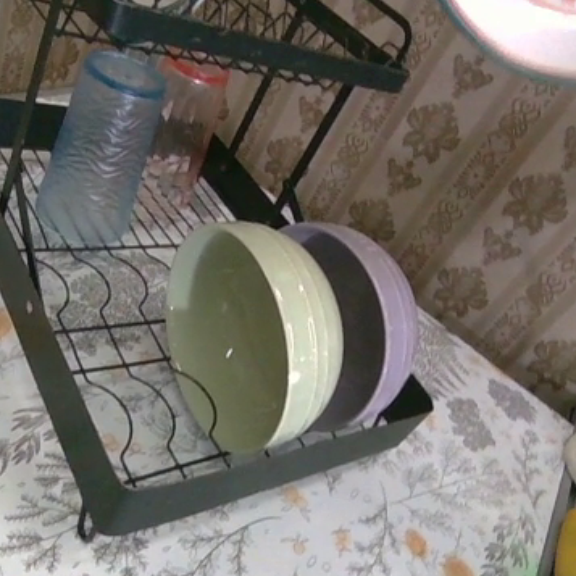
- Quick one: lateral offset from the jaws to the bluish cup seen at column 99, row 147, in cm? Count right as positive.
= -10.3
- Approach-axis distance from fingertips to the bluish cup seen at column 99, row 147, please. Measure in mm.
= 437
